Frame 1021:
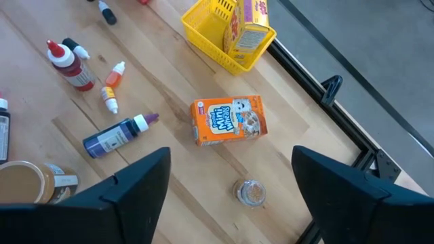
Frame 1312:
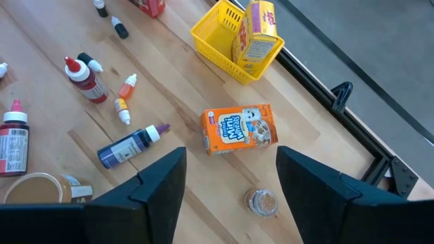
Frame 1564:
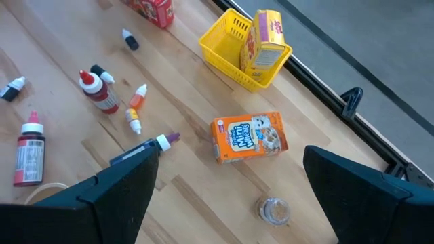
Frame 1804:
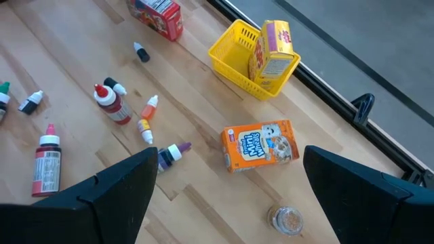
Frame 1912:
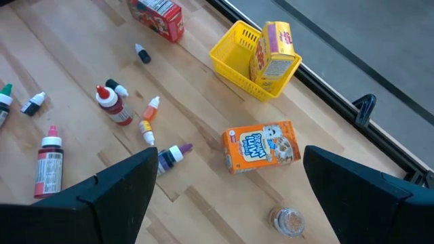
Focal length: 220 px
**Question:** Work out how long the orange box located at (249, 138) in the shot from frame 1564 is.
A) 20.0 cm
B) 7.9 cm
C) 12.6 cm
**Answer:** C

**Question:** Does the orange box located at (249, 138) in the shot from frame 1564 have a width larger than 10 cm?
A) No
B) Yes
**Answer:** A

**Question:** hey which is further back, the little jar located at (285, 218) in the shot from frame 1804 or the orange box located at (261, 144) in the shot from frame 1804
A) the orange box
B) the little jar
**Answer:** A

